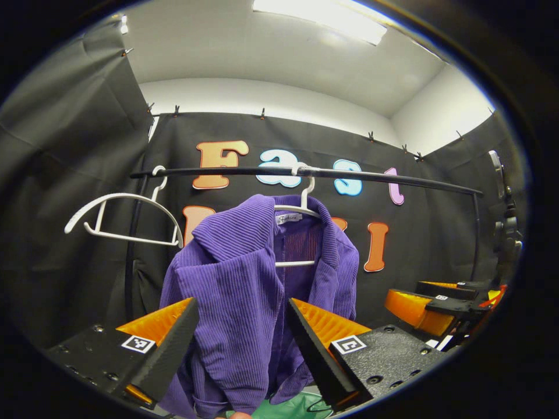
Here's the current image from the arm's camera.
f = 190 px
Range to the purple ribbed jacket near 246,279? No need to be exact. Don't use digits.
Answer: Eighteen centimetres.
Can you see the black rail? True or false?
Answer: True.
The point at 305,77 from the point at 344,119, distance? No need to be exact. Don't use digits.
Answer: Eighty centimetres.
